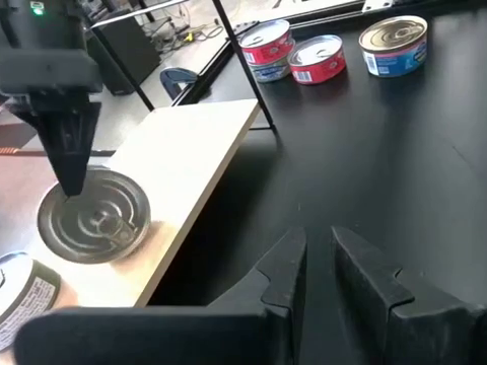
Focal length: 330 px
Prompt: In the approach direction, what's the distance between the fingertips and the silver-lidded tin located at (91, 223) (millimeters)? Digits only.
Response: 171

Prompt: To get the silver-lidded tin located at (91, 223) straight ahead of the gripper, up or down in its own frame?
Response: down

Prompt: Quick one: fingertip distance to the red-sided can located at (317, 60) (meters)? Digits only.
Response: 0.425

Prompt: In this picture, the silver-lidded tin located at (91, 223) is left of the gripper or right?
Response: left

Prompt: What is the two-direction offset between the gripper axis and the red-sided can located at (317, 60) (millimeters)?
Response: 26 to the right, then 65 up

